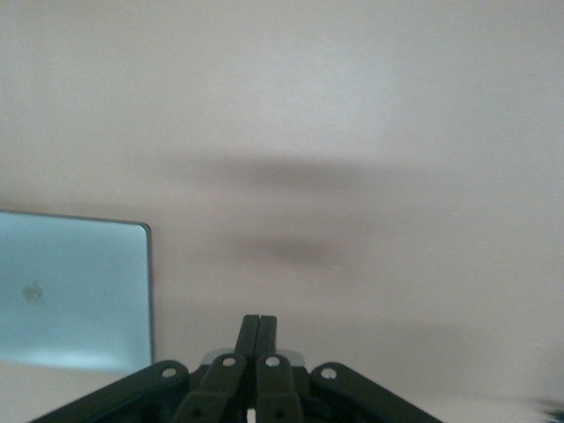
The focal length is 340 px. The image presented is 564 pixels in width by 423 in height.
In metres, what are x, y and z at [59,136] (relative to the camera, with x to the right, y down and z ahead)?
(-0.262, -0.090, 0.394)

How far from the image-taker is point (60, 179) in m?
0.406

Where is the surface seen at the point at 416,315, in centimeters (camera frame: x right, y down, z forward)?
(16.3, 12.7, 41.8)

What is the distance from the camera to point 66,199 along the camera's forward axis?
412 mm

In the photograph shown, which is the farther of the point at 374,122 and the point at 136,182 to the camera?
the point at 136,182

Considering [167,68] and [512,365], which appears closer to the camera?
[167,68]

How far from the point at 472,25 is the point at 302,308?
36.1 cm

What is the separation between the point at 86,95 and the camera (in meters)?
0.381

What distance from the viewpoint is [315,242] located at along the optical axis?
1.327 feet

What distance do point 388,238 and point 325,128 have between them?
146mm

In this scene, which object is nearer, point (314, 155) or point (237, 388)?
point (237, 388)

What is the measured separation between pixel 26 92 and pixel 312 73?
0.324m

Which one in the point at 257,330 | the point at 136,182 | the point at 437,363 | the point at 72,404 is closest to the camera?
the point at 72,404

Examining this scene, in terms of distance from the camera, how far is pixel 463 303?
411 millimetres

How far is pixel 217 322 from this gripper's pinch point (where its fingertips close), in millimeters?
295

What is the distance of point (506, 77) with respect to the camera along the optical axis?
34.9 cm

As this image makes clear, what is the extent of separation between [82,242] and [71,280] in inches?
2.17

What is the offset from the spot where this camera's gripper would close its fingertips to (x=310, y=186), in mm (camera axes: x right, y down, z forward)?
(41, -90, 225)

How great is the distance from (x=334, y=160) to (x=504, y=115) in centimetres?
18.4

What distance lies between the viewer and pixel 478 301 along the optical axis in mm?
409

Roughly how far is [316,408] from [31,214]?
44.8 cm

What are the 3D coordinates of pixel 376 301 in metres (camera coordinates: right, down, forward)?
(0.113, 0.109, 0.417)

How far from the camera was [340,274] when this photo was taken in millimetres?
412

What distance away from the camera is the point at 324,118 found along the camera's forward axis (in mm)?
371

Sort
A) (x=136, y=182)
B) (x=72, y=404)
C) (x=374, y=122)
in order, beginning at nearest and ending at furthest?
(x=72, y=404) → (x=374, y=122) → (x=136, y=182)

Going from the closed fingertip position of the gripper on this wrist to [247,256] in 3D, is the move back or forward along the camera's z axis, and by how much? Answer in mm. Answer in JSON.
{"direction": "forward", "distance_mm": 250}

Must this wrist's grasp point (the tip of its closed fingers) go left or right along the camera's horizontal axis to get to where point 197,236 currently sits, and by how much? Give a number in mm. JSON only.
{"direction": "left", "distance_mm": 94}
